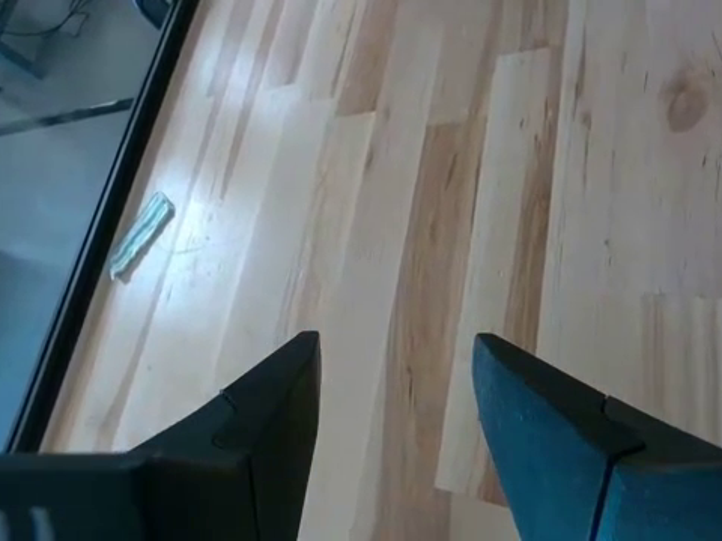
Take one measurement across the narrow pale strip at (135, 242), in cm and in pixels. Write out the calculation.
Actual span ~ 9.2 cm
Endpoints: (111, 278), (167, 198)
Span in pixels = sqrt((167 - 111)**2 + (278 - 198)**2) = 98 px
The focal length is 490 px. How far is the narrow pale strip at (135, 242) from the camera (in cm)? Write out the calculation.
Distance from the camera = focal length * actual span / span in pixels = 490 * 9.2 / 98 = 46.0 cm
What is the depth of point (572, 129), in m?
0.29
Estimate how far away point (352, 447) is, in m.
0.29
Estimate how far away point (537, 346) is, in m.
0.26
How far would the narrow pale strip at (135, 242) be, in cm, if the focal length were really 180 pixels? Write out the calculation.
Distance from the camera = focal length * actual span / span in pixels = 180 * 9.2 / 98 = 16.9 cm
